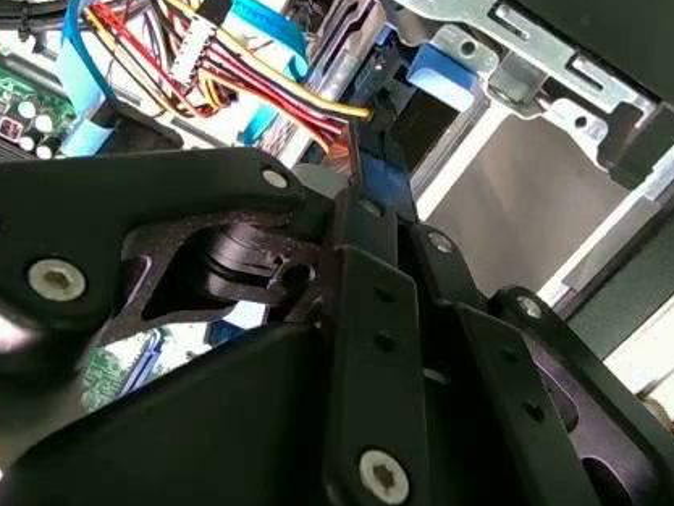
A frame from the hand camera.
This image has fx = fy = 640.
[INFO] farther target (the point at (660, 225), the point at (605, 472)): The point at (660, 225).
[INFO] farther object (the point at (351, 204) | the point at (311, 498)): The point at (351, 204).
[INFO] spatial distance the point at (351, 204) to the point at (605, 472): 61 mm.
[INFO] which nearer the point at (296, 337) vs the point at (280, 225): The point at (296, 337).
[INFO] point-to-point distance the point at (280, 225)–the point at (296, 337): 29 mm.
